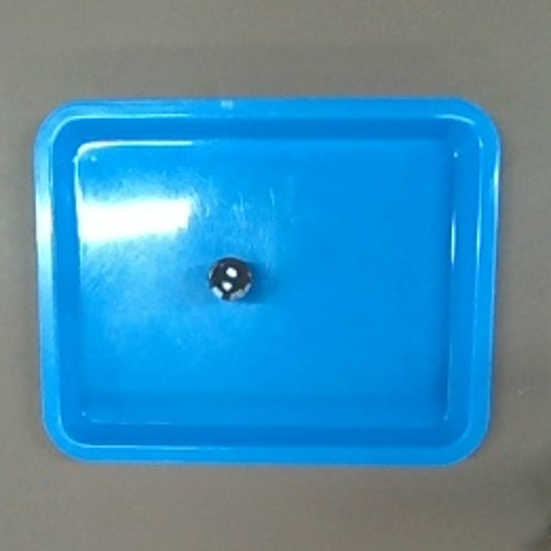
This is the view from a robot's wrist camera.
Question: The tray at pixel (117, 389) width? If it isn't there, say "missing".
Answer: Around 33.4 centimeters, I'd say.

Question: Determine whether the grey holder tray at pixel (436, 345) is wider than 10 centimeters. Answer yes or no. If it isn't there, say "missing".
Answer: missing

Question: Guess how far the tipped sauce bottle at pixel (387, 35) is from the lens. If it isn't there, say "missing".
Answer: missing

